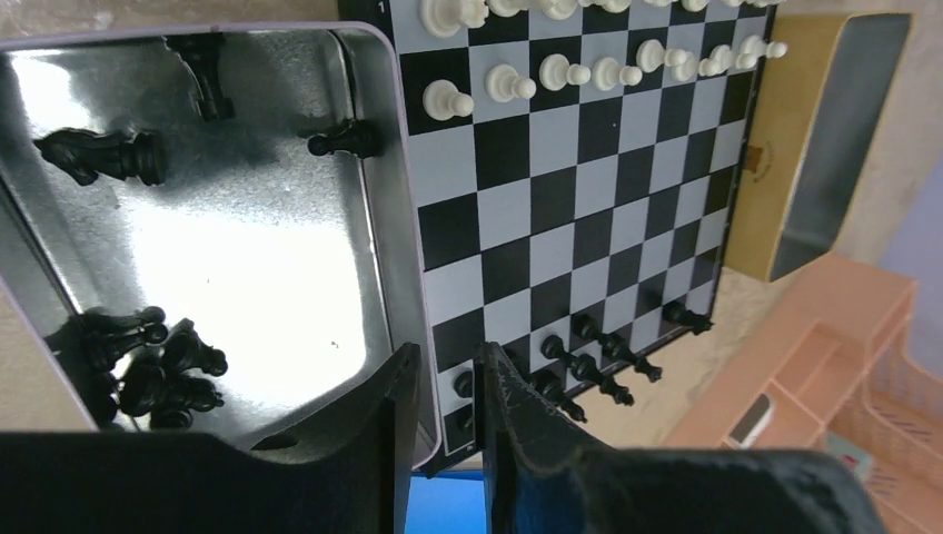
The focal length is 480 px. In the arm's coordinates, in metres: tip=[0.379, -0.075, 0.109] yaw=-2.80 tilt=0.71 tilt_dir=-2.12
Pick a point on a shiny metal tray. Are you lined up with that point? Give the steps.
Shiny metal tray: pixel (278, 245)
Going straight down, the gripper lands at: (347, 258)
Gap right in the picture: about -0.029 m
Gap up in the picture: about 0.012 m
Picture right, in the arm's axes = (cos(yaw), sin(yaw)) = (cos(-2.80), sin(-2.80)) = (-0.942, -0.335)
Picture up, in the arm's axes = (-sin(yaw), cos(yaw)) = (0.335, -0.942)
Move = gap right * picture right + gap up * picture up = -0.029 * (-0.942, -0.335) + 0.012 * (0.335, -0.942) = (0.031, -0.002) m
New position = tip + move = (0.379, -0.075) + (0.031, -0.002) = (0.410, -0.077) m
Distance to move = sqrt(0.031^2 + (-0.002)^2) = 0.031 m
Lined up (within 0.02 m)? 0.031 >= 0.02, so no
